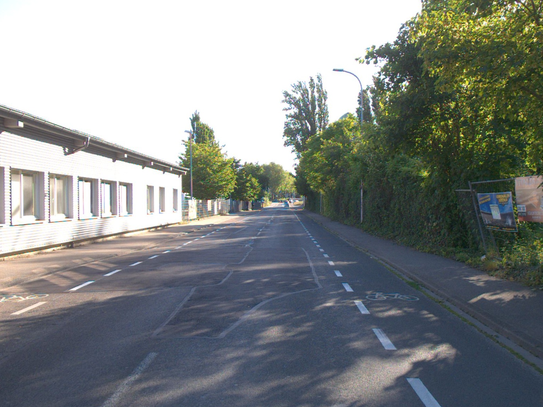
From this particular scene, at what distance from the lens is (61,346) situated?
6.54 meters

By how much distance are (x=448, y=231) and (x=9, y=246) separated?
12141 millimetres

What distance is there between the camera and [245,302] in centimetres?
901

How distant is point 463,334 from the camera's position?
6895 millimetres

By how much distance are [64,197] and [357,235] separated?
13593 millimetres

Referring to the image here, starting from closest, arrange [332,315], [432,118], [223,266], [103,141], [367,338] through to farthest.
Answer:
[367,338]
[332,315]
[223,266]
[432,118]
[103,141]

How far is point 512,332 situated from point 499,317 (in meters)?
0.87

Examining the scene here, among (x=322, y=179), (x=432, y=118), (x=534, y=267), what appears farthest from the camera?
(x=322, y=179)

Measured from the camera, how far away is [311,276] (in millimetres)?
12138

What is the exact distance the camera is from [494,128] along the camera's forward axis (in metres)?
14.1

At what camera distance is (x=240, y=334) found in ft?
22.6

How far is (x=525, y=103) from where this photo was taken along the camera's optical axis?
1049 centimetres

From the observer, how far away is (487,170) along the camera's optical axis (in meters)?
14.9

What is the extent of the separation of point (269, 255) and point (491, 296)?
323 inches

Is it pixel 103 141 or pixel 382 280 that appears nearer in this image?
pixel 382 280

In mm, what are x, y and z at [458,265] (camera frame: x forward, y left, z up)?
(13357, -4482, -1420)

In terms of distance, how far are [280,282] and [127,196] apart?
59.9 feet

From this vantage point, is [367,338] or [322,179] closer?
[367,338]

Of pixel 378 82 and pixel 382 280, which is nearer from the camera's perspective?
pixel 382 280

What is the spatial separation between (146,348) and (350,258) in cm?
1045

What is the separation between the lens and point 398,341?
6616 mm

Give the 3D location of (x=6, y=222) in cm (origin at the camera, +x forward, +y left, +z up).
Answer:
(1585, 723, -49)

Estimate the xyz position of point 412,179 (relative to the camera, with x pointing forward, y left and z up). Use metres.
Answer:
(20.99, -5.27, 0.85)
